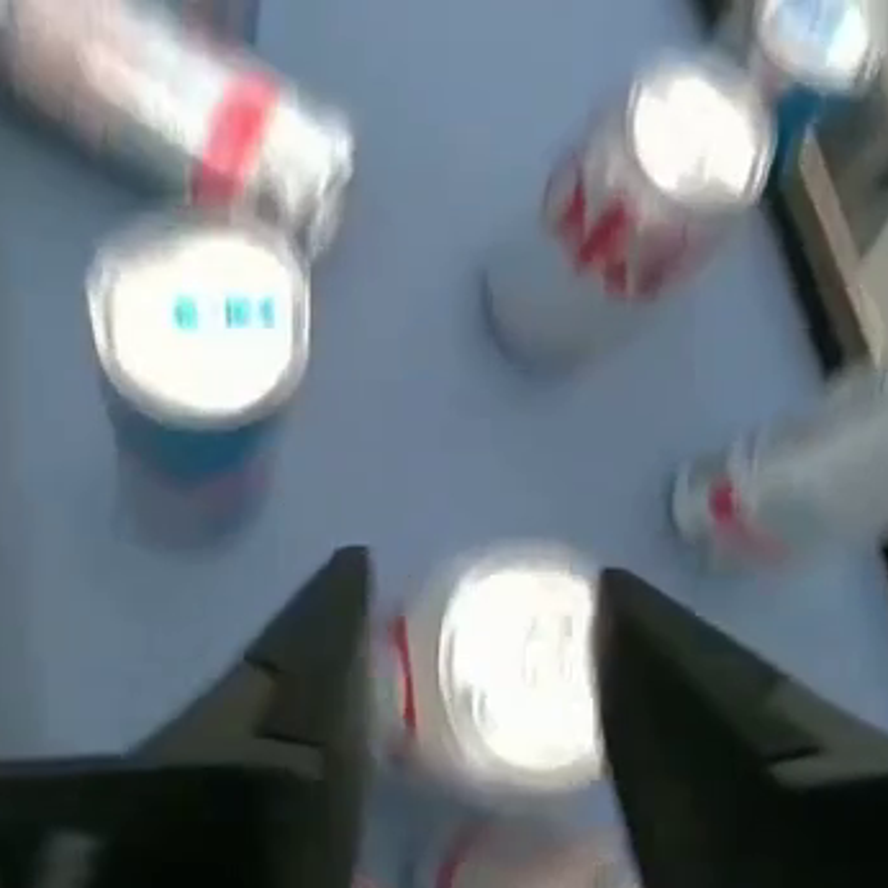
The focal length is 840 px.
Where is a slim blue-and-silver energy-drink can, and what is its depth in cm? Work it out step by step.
Location: (198, 291)
Endpoints: (104, 383), (304, 369)
Size in the image = sqrt((304 - 104)**2 + (383 - 369)**2) = 200 px
True size ~ 4.5 cm
Distance from the camera = focal length * true size / size in the image = 840 * 4.5 / 200 = 18.9 cm
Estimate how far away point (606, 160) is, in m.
0.269
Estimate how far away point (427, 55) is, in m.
0.408
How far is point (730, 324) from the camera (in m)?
0.404
